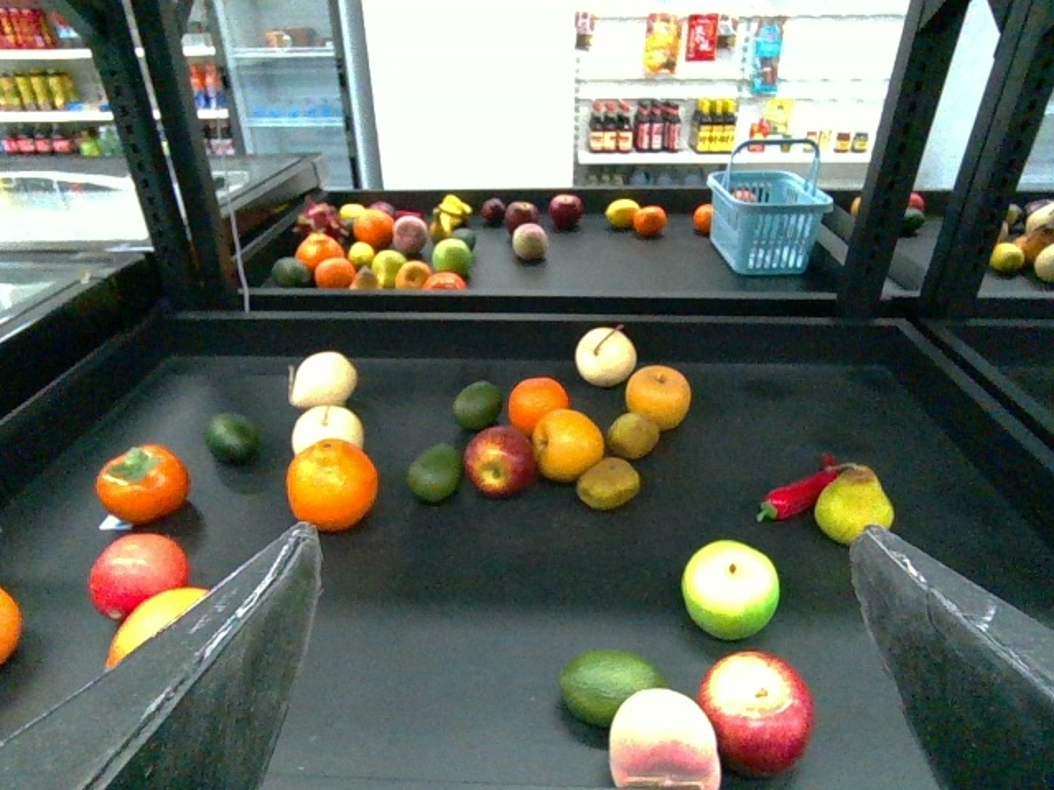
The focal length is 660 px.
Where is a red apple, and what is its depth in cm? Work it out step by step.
Location: (496, 458)
Edge pixels: (467, 478), (531, 446)
Span in pixels = sqrt((531 - 467)^2 + (478 - 446)^2) = 72 px
Physical span ≈ 8.0 cm
Distance from the camera = focal length * physical span / span in pixels = 660 * 8.0 / 72 = 73.3 cm
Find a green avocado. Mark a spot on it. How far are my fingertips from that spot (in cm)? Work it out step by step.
Where the fingertips would meet: at (578, 549), depth ≈ 10.0 cm
Green avocado: at (610, 685), depth ≈ 49.9 cm
Forward = object depth - fingertip depth = 49.9 - 10.0 = 39.9 cm
Right of the fingertips ≈ 5.6 cm
Down from the fingertips ≈ 19.4 cm
Distance = sqrt(forward^2 + right^2 + down^2) = sqrt(39.9^2 + 5.6^2 + 19.4^2) = 44.7 cm
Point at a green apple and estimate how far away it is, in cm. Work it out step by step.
Location: (732, 588)
Edge pixels: (685, 568), (775, 612)
Span in pixels = sqrt((775 - 685)^2 + (612 - 568)^2) = 100 px
Physical span ≈ 8.3 cm
Distance from the camera = focal length * physical span / span in pixels = 660 * 8.3 / 100 = 54.8 cm
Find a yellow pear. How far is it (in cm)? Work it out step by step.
Location: (855, 502)
Edge pixels: (815, 521), (881, 488)
Span in pixels = sqrt((881 - 815)^2 + (521 - 488)^2) = 74 px
Physical span ≈ 7.3 cm
Distance from the camera = focal length * physical span / span in pixels = 660 * 7.3 / 74 = 65.1 cm
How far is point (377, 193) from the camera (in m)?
1.765
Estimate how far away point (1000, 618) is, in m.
0.076
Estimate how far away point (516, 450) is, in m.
0.735
